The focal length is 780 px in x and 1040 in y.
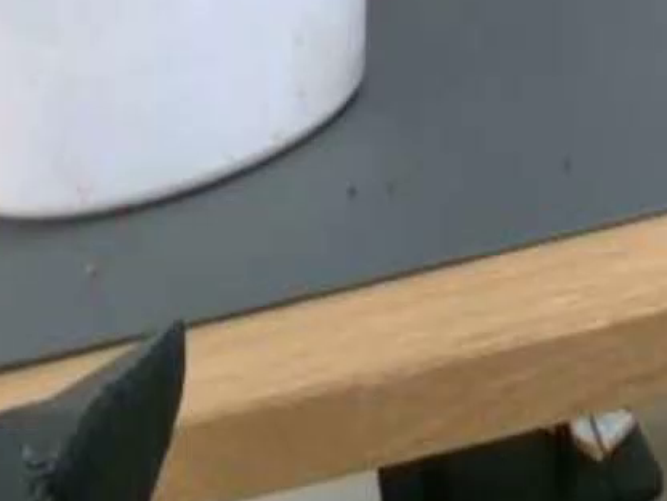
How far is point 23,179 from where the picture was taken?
308mm

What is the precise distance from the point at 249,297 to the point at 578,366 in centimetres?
10.0

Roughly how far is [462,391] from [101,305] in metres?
0.120

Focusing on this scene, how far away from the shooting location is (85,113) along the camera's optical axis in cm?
29.1

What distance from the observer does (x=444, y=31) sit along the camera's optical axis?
419 millimetres

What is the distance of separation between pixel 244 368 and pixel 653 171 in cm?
14.2

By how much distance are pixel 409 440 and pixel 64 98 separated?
15.7 cm

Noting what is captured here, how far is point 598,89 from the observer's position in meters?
0.317

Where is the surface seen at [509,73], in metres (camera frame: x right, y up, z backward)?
(0.079, 0.059, -0.351)

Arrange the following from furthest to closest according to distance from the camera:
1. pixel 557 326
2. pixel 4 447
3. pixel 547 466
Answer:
pixel 547 466 → pixel 557 326 → pixel 4 447

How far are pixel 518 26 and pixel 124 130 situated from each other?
209 millimetres

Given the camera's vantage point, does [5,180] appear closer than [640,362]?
No

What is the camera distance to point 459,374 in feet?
0.679

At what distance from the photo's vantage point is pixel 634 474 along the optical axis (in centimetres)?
118.5

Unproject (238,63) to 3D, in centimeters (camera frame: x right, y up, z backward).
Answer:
(-3.3, 5.0, -29.8)

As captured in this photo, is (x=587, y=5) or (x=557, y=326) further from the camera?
(x=587, y=5)

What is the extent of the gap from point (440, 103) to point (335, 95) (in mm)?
44

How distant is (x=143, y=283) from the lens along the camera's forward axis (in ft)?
0.869

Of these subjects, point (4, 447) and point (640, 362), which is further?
point (640, 362)

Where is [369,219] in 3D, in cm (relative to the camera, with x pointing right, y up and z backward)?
(1.3, 0.7, -26.8)

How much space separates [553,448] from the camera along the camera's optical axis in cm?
126.0

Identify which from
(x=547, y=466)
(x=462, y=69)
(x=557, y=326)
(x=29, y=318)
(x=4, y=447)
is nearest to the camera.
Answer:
(x=4, y=447)

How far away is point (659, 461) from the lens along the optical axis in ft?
4.160
